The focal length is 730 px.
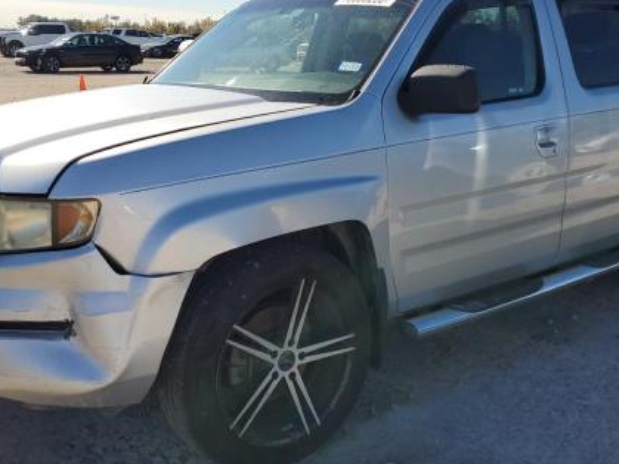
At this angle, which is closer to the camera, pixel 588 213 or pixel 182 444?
pixel 182 444

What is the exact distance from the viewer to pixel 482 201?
3.29 meters

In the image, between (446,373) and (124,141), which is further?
(446,373)

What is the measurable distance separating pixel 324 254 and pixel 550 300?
2452 mm

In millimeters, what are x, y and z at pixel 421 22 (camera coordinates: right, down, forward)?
(489, -909, 3149)

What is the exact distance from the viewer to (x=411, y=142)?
2976 mm

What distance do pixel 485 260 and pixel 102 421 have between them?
1.88 meters

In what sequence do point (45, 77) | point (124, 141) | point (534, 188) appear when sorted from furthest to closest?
point (45, 77) → point (534, 188) → point (124, 141)

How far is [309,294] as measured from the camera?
9.21 ft

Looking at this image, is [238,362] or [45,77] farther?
[45,77]

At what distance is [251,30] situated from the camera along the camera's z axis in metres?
3.88

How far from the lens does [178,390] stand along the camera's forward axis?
253cm

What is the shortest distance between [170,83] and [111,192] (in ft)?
5.25

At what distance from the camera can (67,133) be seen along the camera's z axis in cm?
264

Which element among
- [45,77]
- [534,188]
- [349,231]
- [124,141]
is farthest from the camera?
[45,77]

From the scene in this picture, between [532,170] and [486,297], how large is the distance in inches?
25.3

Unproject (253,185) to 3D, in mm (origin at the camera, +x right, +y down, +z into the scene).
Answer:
(-195, -163, 2551)

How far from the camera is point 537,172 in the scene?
3.48 m

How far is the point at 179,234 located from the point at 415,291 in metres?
1.26

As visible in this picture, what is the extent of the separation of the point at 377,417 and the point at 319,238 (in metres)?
0.89

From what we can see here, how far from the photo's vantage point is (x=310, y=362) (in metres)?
2.92

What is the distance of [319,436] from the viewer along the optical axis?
293 centimetres

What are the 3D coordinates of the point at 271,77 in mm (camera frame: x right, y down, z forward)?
(-178, -718, 3391)
